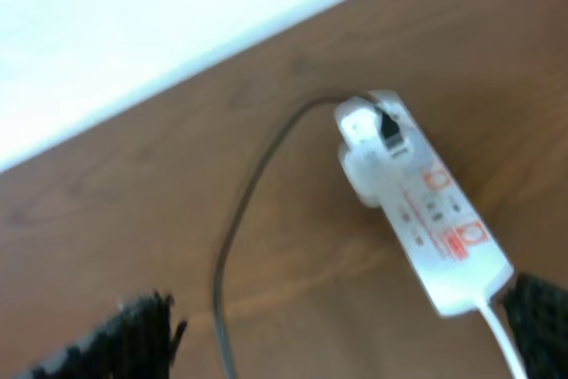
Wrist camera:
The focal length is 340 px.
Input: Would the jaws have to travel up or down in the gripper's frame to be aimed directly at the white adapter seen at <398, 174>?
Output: Move down.
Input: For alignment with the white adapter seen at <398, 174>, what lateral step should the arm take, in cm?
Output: Should be 5.5 centimeters to the right.
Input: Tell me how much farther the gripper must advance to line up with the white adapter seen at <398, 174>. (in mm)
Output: Close to 177 millimeters.
